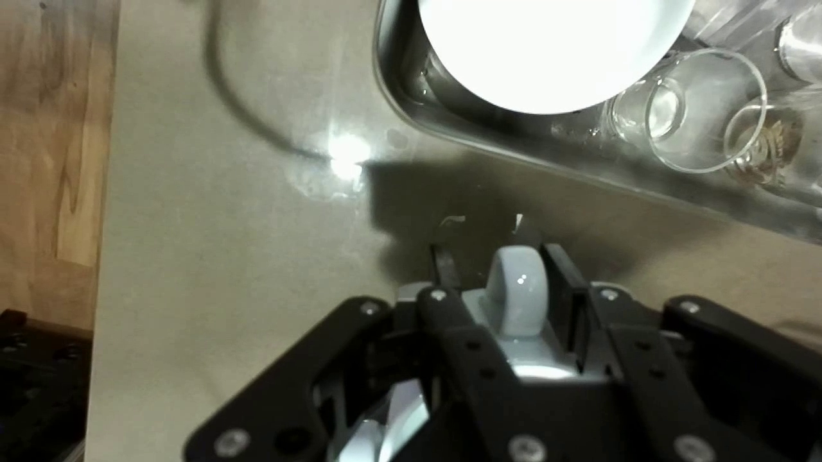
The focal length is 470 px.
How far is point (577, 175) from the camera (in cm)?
19.6
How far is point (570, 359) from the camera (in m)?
0.144
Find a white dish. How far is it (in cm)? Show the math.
Position in the image: (543, 55)
Endpoints: (438, 57), (662, 57)
Size in the image = 662 - 438 = 224 px
Real size ≈ 13.1 cm
Distance = focal length * real size / size in the image = 470 * 13.1 / 224 = 27.5 cm
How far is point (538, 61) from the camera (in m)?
0.287
